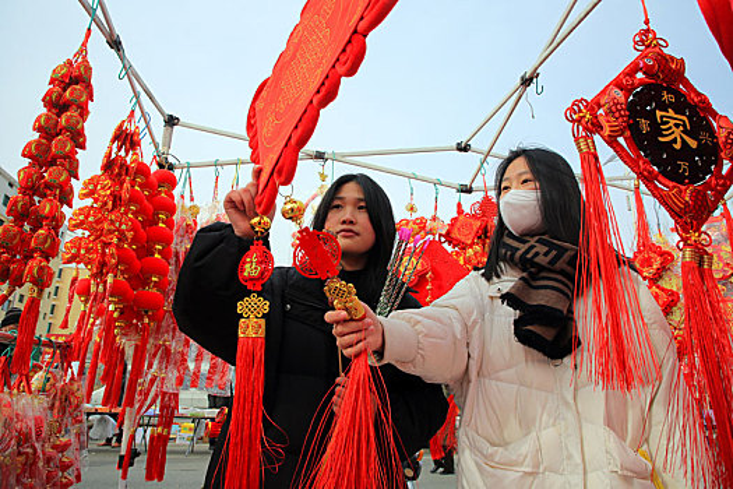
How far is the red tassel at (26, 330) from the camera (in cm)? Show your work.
Edge pixels: (35, 287), (18, 375)
Real size ~ 32.1 cm
Apparent size = sqrt((35 - 18)**2 + (375 - 287)**2) = 90 px
Focal length ~ 460 px
Distance from the camera = focal length * real size / apparent size = 460 * 32.1 / 90 = 164.1 cm
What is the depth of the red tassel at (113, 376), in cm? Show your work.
Edge pixels: (120, 347), (110, 408)
Real size ~ 32.7 cm
Apparent size = sqrt((120 - 110)**2 + (408 - 347)**2) = 62 px
Distance from the camera = focal length * real size / apparent size = 460 * 32.7 / 62 = 242.6 cm
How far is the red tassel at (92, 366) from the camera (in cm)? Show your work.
Edge pixels: (100, 330), (86, 402)
Real size ~ 35.4 cm
Apparent size = sqrt((100 - 86)**2 + (402 - 330)**2) = 73 px
Distance from the camera = focal length * real size / apparent size = 460 * 35.4 / 73 = 223.1 cm
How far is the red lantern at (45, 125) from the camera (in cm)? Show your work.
Edge pixels: (33, 124), (58, 124)
Real size ~ 10.4 cm
Apparent size = 58 - 33 = 25 px
Distance from the camera = focal length * real size / apparent size = 460 * 10.4 / 25 = 191.4 cm
